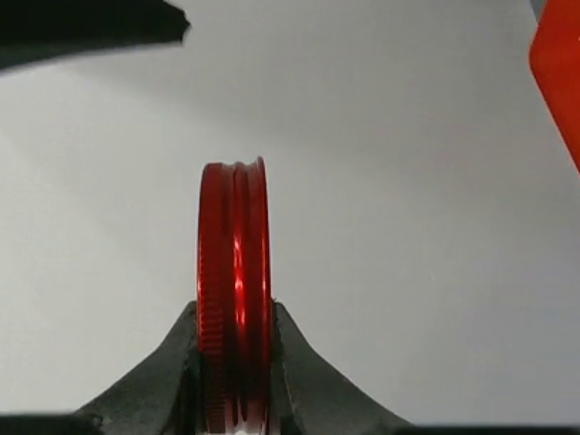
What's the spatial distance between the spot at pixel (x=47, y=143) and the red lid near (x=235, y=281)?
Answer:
around 73.7 centimetres
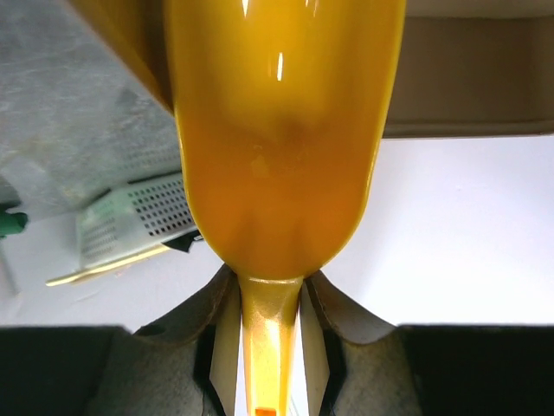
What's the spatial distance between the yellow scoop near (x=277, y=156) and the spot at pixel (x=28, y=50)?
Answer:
around 12.2 centimetres
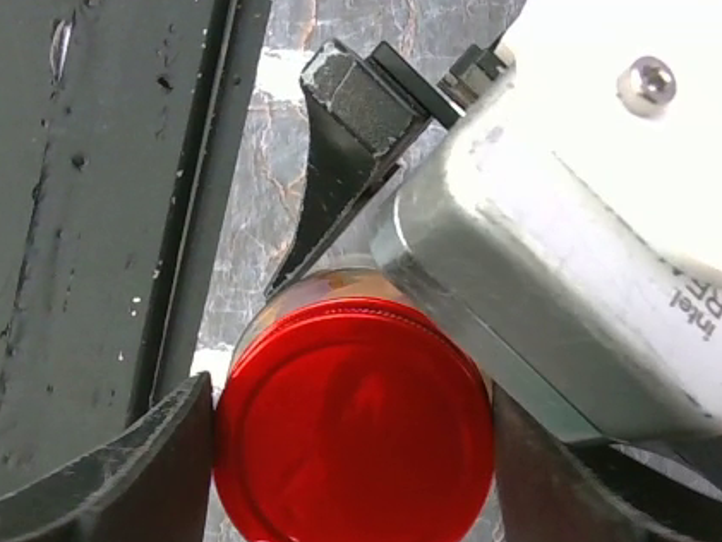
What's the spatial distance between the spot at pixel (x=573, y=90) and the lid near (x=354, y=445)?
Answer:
around 9.8 centimetres
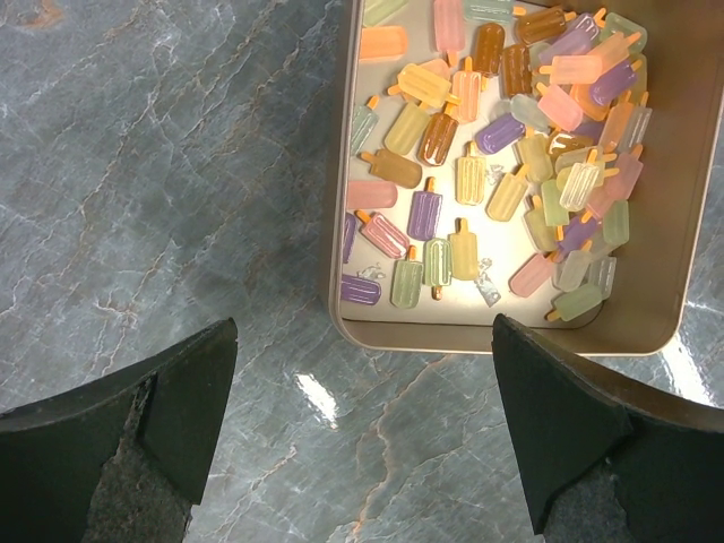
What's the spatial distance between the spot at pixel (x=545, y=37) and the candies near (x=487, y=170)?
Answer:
around 7.8 centimetres
